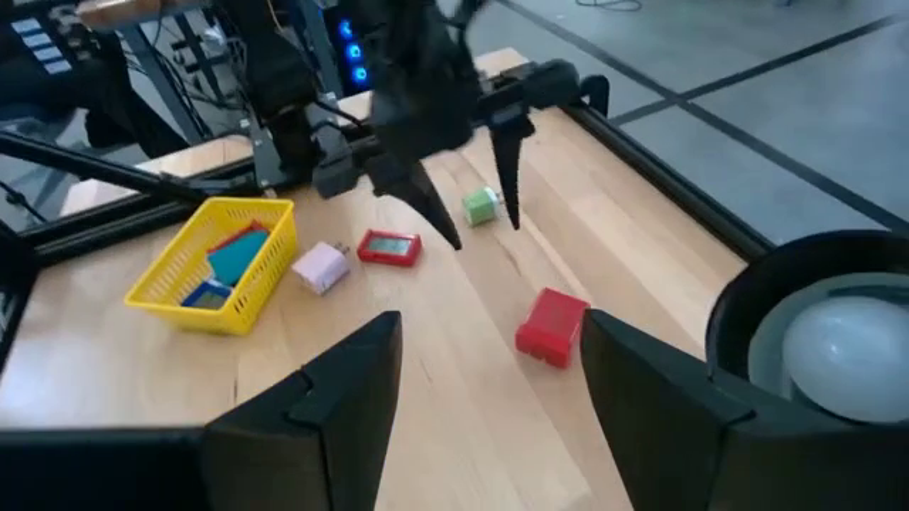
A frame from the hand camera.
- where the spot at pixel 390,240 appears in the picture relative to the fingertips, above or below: above
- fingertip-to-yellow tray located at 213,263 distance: 444 millimeters
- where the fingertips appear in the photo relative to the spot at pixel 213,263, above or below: below
